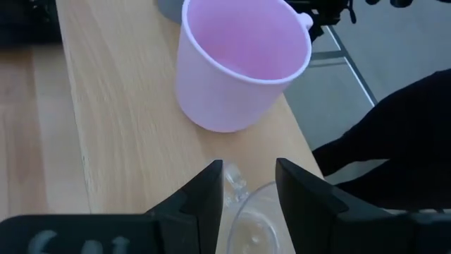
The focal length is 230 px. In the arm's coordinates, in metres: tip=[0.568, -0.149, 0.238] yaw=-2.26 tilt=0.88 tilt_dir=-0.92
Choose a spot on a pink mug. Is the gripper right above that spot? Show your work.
Pink mug: at (239, 63)
Spot straight below the gripper: (213, 201)
Offset right in the picture: about 0.012 m
Offset up in the picture: about 0.112 m
Picture right, in the arm's axes = (cos(yaw), sin(yaw)) = (cos(-2.26), sin(-2.26)) = (-0.636, -0.772)
Picture up, in the arm's axes = (-sin(yaw), cos(yaw)) = (0.772, -0.636)
Move = offset right * picture right + offset up * picture up = 0.012 * (-0.636, -0.772) + 0.112 * (0.772, -0.636) = (0.079, -0.080) m
New position = tip + move = (0.568, -0.149) + (0.079, -0.080) = (0.647, -0.229) m
Length of the move = sqrt(0.079^2 + (-0.080)^2) = 0.112 m
Lined up (within 0.02 m)? 0.112 >= 0.02, so no
